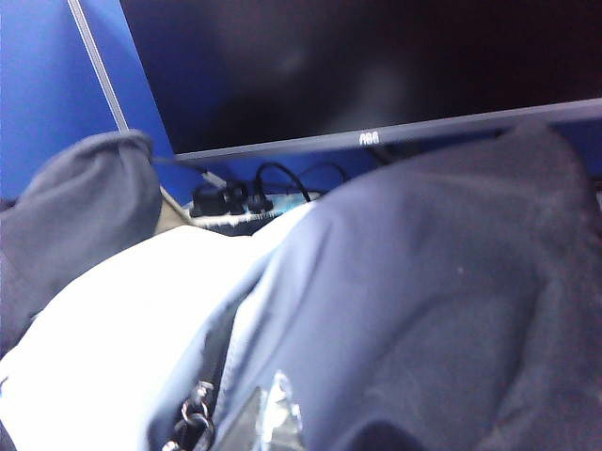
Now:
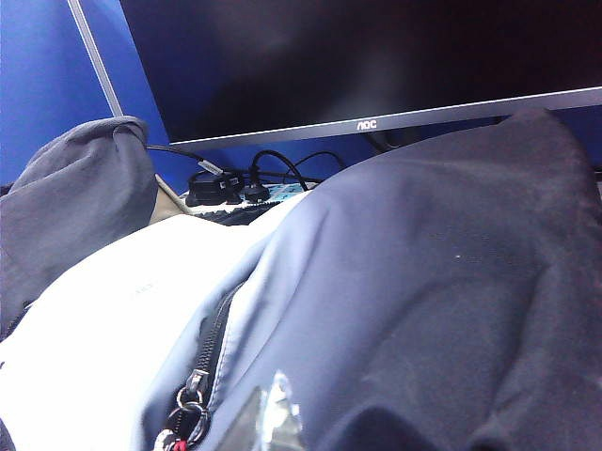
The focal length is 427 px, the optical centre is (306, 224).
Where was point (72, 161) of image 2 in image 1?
[78, 175]
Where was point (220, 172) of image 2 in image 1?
[224, 183]
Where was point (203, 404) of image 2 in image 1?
[208, 416]
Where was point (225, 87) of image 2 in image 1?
[229, 101]
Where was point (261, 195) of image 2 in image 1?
[264, 206]
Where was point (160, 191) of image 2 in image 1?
[164, 202]
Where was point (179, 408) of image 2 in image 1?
[184, 420]
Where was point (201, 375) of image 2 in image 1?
[206, 387]
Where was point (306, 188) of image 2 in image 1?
[308, 199]
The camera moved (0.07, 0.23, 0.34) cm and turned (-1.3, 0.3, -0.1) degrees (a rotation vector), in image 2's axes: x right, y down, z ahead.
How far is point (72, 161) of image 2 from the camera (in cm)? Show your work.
In image 1: (78, 175)
Lens distortion: small
Without the rotation = (78, 175) rotated by (1.3, -0.3, 0.1) degrees = (75, 165)
Shift in y = 165 - 161 = 4 px, too small to triangulate
Estimated depth ≈ 43.5 cm
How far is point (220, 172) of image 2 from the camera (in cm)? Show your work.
In image 1: (224, 183)
Lens distortion: small
Without the rotation = (224, 183) rotated by (1.3, -0.3, 0.1) degrees = (222, 173)
Shift in x = 222 - 220 = 2 px, too small to triangulate
Estimated depth ≈ 71.3 cm
